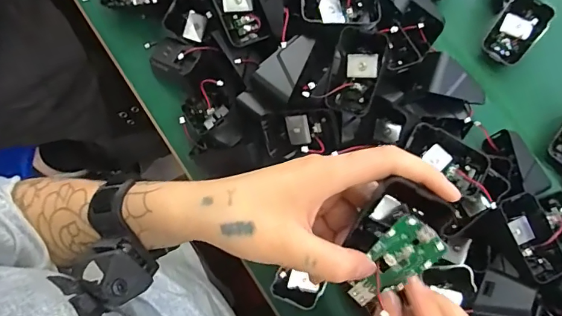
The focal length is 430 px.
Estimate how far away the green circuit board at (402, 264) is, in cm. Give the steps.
Opposite edges: (430, 227), (356, 303)
Actual span: about 6.3 cm
Apparent span = sqrt((430 - 356)^2 + (303 - 227)^2) = 106 px
Depth = focal length * actual span / apparent span = 430 * 6.3 / 106 = 25.6 cm
